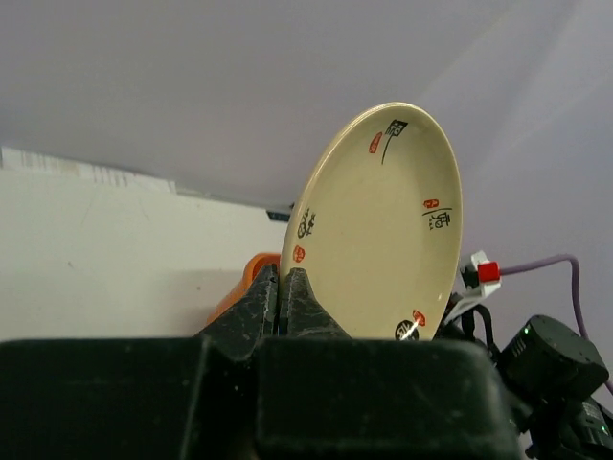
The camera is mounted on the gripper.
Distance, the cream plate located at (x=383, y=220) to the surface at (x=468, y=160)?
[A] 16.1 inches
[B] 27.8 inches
B
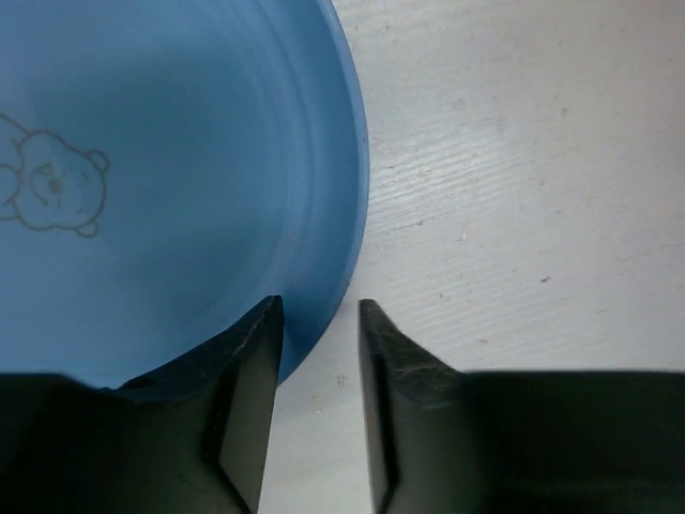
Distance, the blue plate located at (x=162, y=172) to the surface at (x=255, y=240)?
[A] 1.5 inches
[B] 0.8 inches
A
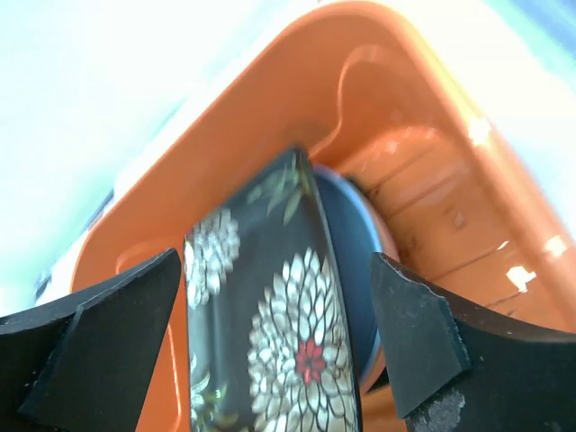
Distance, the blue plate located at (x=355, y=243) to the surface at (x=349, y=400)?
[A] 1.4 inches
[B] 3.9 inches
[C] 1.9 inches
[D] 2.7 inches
B
